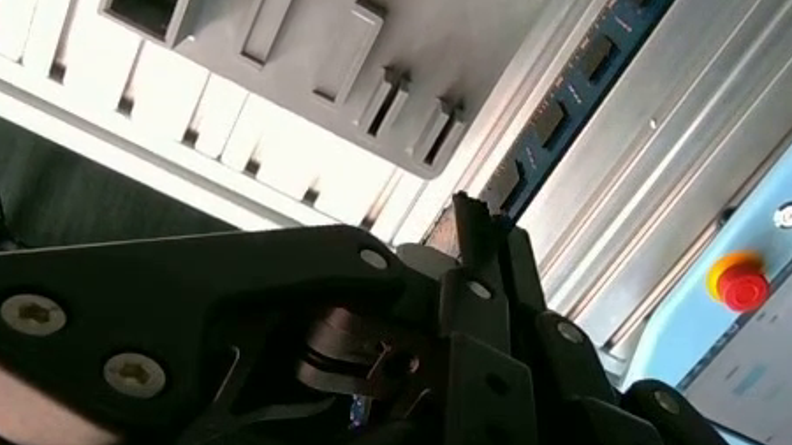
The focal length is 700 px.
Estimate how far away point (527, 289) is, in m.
0.142
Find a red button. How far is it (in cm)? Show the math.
Location: (741, 285)
Edges: (721, 298), (765, 276)
Size in pixels = √((765 − 721)² + (298 − 276)²) = 49 px
True size ≈ 2.8 cm
Depth = focal length × true size ÷ size in pixels = 700 × 2.8 ÷ 49 = 40.0 cm
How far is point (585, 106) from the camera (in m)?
0.165
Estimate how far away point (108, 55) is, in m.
0.391
